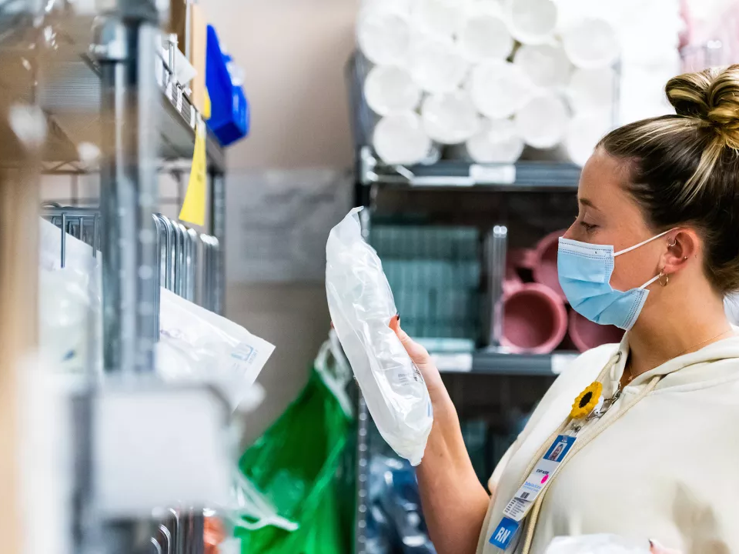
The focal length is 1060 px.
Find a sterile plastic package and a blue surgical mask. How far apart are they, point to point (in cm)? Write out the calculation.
Sterile plastic package: at (375, 340), depth ≈ 110.3 cm
Blue surgical mask: at (596, 283), depth ≈ 121.7 cm
Gap across the image ≈ 26.1 cm
Depth gap = 121.7 − 110.3 = 11.4 cm
Total distance = √(gap across the image² + depth gap²) = √(26.1² + 11.4²) = 28.5 cm
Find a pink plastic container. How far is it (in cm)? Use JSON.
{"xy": [532, 318], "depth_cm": 179.1}
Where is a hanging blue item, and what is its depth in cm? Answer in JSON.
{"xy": [225, 95], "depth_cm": 148.8}
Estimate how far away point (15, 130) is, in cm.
62.5
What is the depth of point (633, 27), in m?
1.637
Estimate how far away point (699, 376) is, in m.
1.117
